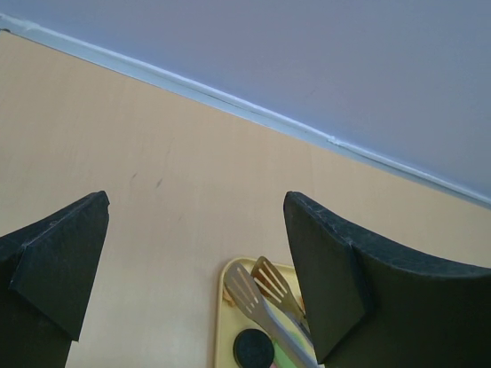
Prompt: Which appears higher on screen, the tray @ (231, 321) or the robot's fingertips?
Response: The robot's fingertips are higher in the picture.

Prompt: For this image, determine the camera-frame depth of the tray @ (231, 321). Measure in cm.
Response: That's 40.7 cm.

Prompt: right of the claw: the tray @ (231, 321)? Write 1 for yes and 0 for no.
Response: 1

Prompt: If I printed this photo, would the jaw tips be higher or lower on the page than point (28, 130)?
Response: The jaw tips are lower in the photo.

